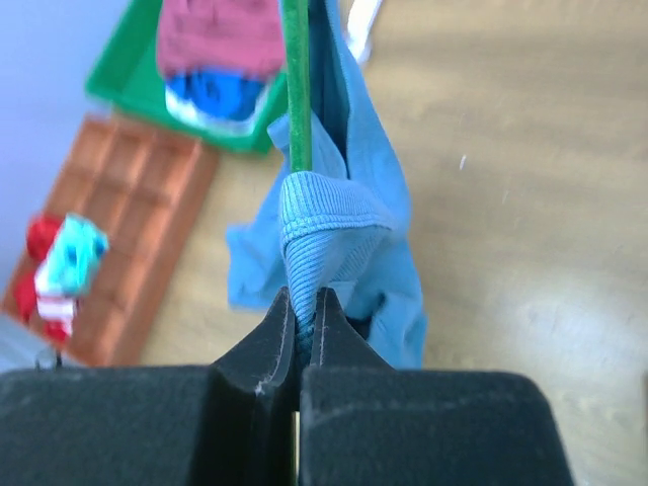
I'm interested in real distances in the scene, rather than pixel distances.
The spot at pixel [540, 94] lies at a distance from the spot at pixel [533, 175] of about 10.2 cm.
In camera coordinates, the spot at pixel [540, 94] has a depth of 46.3 cm.
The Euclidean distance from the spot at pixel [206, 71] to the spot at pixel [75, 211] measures 30.2 cm.
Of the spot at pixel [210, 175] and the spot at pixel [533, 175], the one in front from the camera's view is the spot at pixel [533, 175].
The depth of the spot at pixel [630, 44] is 44.3 cm.
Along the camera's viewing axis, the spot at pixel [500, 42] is 49.5 cm out.
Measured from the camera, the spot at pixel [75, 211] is 62.3 cm away.
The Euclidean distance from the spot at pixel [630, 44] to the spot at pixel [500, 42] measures 13.7 cm.
